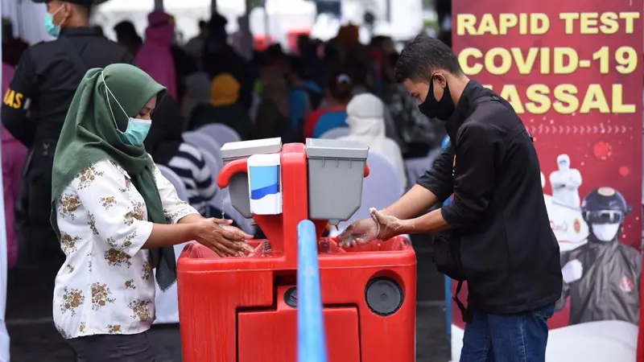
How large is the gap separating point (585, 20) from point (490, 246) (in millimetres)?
1810

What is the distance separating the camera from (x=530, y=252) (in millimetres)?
2844

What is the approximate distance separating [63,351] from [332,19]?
12.7 m

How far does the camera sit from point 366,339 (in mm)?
2744

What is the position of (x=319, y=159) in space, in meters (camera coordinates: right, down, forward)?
(-0.01, -0.06, 2.67)

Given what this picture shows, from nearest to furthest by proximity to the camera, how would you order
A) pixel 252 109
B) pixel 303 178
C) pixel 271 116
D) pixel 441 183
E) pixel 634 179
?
1. pixel 303 178
2. pixel 441 183
3. pixel 634 179
4. pixel 271 116
5. pixel 252 109

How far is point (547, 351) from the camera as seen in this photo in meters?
4.45

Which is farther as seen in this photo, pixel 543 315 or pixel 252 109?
pixel 252 109

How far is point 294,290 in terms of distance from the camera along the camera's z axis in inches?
108

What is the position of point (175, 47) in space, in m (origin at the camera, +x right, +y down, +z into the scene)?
(-1.71, -1.56, 10.66)

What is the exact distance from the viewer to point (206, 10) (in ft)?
50.3

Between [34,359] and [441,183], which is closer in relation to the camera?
[441,183]

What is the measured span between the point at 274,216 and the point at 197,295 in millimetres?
326

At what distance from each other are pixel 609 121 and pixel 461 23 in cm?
83

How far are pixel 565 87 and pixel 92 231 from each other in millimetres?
2434

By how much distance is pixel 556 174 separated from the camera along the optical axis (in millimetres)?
4312

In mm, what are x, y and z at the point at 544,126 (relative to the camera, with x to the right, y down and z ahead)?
(1043, -255, 4281)

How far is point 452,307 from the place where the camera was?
14.8 ft

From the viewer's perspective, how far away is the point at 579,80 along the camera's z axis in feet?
14.0

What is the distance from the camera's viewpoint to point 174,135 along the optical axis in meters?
5.51

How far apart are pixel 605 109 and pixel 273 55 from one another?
6.56m

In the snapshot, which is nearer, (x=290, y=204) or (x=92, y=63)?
(x=290, y=204)

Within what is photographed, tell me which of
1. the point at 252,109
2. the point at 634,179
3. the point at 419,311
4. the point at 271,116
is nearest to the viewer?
the point at 634,179
